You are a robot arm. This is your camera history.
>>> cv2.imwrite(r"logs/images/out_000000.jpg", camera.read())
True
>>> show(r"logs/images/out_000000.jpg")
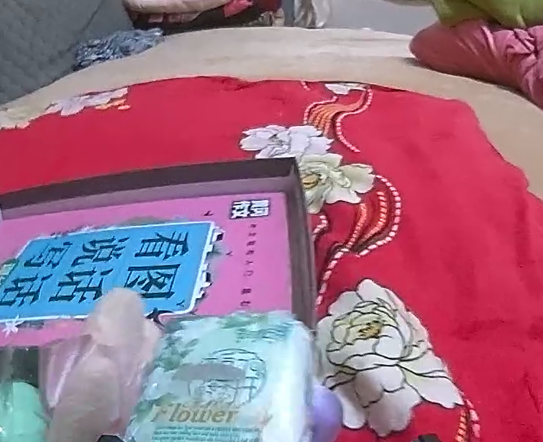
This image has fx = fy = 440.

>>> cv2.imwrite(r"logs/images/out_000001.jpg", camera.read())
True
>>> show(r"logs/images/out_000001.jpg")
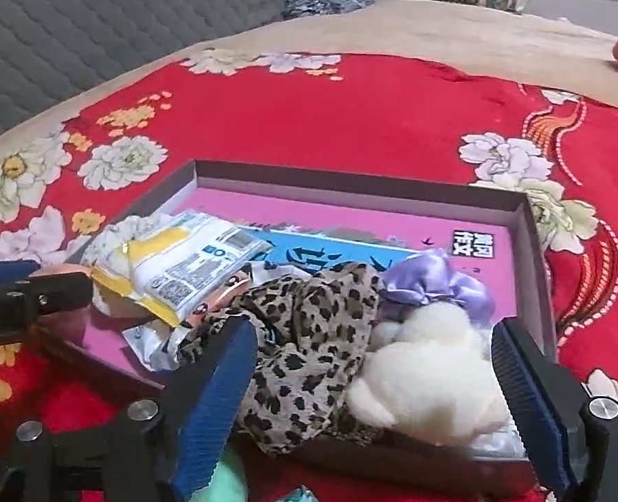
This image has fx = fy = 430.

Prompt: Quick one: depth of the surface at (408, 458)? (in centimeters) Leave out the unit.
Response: 15.2

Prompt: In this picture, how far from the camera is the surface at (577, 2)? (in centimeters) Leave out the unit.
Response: 195.2

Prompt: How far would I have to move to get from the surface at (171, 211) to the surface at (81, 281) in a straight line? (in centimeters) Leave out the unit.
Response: 16.6

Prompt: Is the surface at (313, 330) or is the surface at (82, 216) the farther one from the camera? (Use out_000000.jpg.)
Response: surface at (82, 216)

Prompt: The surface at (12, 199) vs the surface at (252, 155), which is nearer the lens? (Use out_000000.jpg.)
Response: surface at (12, 199)

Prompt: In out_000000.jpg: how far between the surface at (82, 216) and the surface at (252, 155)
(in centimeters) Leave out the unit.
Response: 18.9

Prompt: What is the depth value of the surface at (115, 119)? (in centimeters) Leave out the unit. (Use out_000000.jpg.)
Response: 60.4

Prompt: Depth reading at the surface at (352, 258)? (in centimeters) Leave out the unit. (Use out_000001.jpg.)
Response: 30.0

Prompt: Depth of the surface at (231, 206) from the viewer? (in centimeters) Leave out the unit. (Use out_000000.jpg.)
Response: 37.0

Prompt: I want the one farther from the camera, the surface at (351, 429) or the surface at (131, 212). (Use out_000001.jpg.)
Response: surface at (131, 212)

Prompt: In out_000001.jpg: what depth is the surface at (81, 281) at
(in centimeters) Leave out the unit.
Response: 20.7

